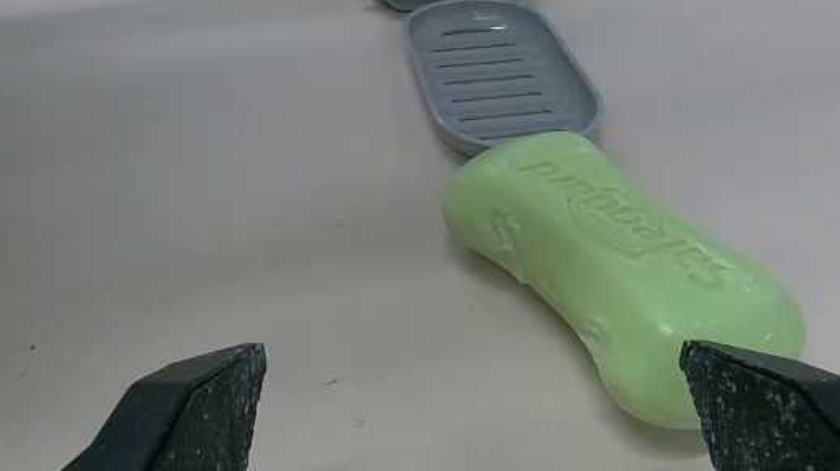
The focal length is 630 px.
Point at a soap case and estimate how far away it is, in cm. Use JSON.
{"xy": [500, 80], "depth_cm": 22.8}
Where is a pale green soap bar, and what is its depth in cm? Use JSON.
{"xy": [640, 281], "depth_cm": 13.2}
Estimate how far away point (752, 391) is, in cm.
8.4
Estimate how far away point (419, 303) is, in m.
0.161
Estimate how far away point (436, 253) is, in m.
0.173
